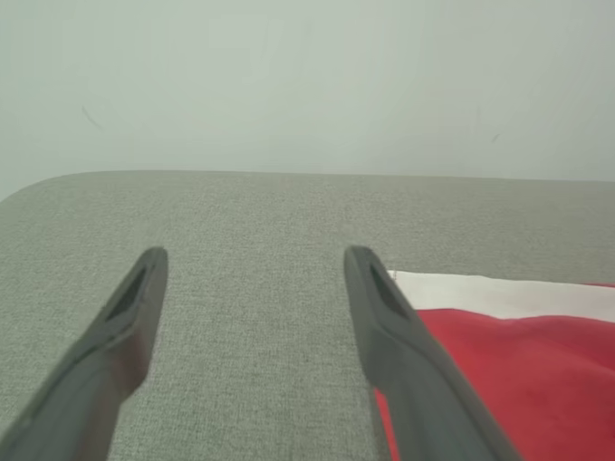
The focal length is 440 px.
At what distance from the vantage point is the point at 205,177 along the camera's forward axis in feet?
1.528

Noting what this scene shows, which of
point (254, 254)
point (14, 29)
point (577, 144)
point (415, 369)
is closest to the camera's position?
point (415, 369)

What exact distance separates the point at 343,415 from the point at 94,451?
0.171m

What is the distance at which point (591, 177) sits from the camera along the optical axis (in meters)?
0.692

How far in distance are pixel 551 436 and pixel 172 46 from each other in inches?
23.70

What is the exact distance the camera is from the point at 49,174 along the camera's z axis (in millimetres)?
670

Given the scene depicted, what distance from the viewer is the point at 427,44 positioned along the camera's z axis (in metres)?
0.605

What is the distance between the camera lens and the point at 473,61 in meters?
0.616

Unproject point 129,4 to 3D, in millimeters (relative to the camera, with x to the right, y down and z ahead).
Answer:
(-239, -306, 569)

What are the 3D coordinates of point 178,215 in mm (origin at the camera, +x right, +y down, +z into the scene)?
(-116, -14, 385)

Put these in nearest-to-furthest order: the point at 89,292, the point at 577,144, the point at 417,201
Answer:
1. the point at 89,292
2. the point at 417,201
3. the point at 577,144

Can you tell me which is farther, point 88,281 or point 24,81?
point 24,81

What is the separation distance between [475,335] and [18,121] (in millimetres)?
700

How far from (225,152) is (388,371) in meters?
0.615

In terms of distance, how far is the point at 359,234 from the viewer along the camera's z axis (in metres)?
0.361

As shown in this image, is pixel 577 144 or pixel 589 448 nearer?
pixel 589 448

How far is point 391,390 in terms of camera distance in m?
0.082

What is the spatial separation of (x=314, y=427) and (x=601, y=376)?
0.134 metres

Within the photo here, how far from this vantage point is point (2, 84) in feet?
1.983

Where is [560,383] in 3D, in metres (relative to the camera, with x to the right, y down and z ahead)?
(0.116, 0.071, 0.212)

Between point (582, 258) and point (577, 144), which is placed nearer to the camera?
point (582, 258)

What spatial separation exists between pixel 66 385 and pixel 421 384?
59mm

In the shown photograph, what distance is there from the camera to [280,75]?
61.7cm
